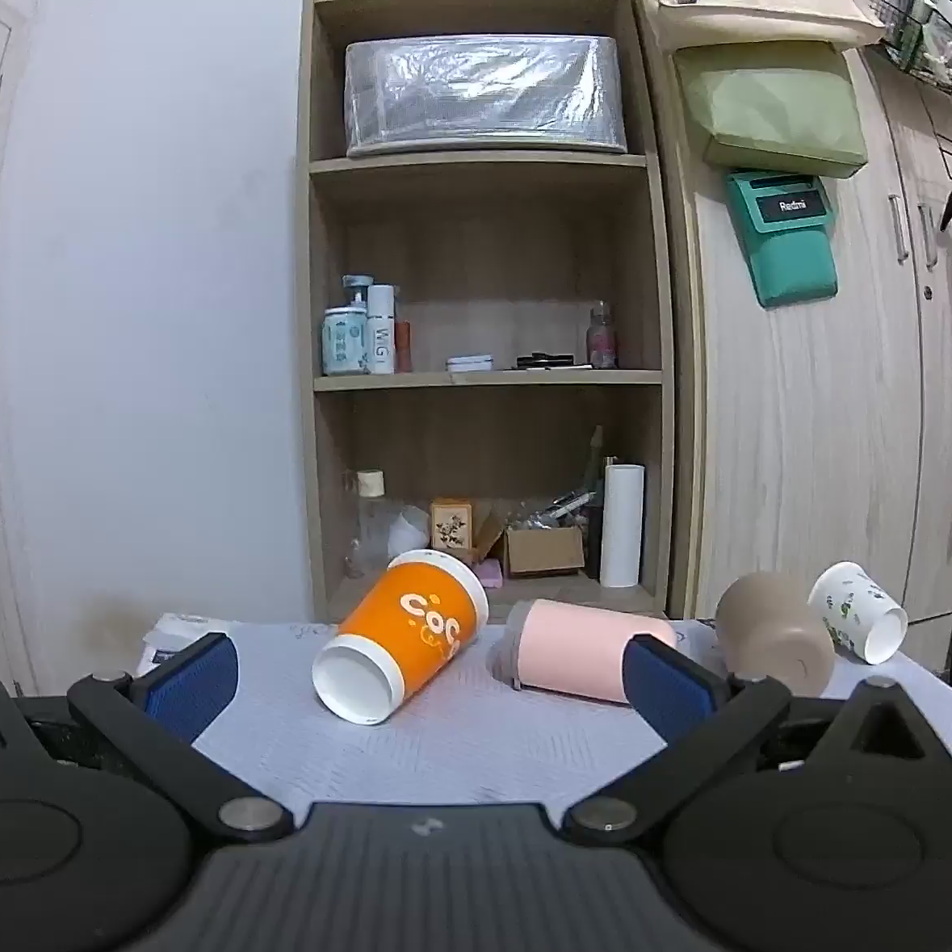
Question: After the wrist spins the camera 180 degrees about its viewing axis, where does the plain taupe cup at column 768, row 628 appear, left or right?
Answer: left

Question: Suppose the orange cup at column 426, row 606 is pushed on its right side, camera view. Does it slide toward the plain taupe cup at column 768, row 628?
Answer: no

